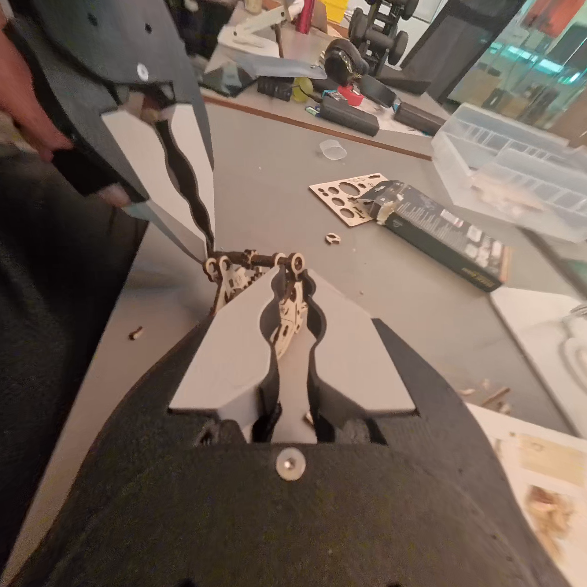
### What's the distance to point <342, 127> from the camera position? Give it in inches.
~20.3 inches

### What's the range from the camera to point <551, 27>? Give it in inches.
~129.6 inches

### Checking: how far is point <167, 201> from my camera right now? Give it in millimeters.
~151 millimeters

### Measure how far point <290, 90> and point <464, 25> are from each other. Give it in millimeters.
~1251 millimeters

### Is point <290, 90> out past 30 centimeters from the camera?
yes

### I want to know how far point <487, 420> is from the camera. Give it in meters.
~0.172 meters

